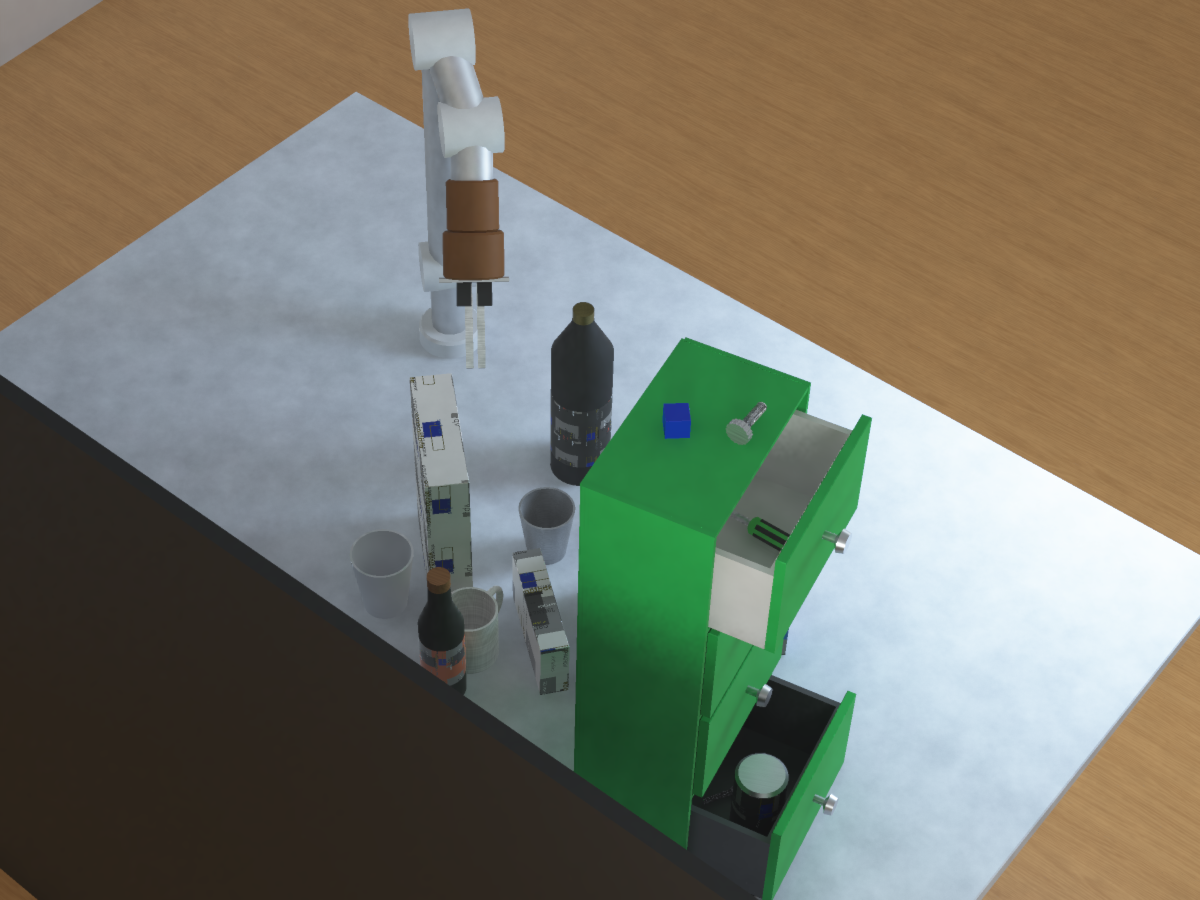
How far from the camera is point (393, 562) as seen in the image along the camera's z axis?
292.5 cm

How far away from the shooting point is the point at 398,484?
3089 mm

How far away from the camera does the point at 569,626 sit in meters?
2.916

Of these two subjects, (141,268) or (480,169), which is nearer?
(480,169)

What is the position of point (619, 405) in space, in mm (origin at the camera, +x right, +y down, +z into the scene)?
(29, -67, 3209)

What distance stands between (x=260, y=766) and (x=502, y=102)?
9.183ft

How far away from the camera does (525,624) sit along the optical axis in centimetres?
286.6

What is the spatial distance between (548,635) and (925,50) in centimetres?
289.3

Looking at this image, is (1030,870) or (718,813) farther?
(1030,870)

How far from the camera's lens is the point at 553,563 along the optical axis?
9.814 feet

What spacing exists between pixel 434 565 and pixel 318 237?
841mm

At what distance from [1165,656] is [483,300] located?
1053mm

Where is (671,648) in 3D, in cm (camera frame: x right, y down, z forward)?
(7.9, 21.9, 234.2)

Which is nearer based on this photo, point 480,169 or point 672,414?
point 672,414

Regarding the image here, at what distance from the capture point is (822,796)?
2696mm

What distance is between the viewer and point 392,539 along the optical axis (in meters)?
2.898

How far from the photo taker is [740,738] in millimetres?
2783

